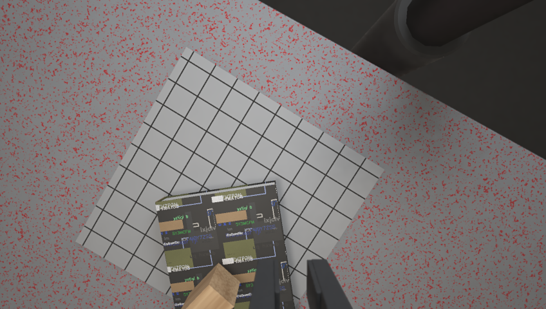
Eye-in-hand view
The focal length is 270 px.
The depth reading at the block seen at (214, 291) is 27 cm.
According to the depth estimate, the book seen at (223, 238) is 32 cm from the camera.
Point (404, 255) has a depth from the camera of 35 cm.
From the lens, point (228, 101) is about 33 cm away.
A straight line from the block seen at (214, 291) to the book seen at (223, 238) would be 6 cm long.
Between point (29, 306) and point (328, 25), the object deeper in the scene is point (328, 25).
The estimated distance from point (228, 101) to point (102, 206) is 21 cm.
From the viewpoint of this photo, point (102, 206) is 35 cm away.
